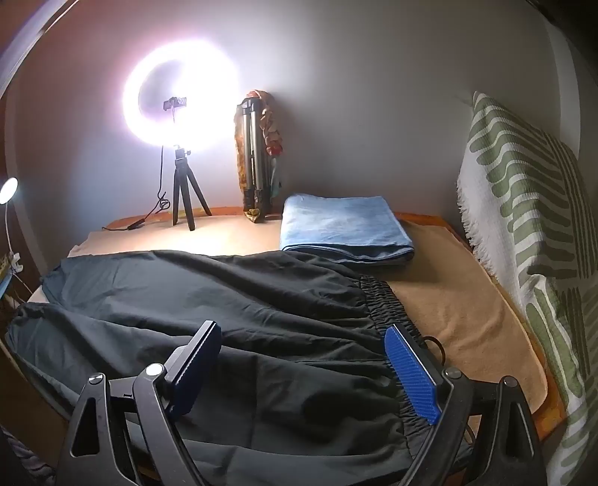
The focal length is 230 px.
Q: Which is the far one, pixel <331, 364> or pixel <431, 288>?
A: pixel <431, 288>
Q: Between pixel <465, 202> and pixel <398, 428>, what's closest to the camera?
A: pixel <398, 428>
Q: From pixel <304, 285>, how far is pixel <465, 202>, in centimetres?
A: 46.8 centimeters
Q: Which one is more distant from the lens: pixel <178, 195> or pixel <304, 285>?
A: pixel <178, 195>
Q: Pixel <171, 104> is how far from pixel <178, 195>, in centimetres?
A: 24.9 centimeters
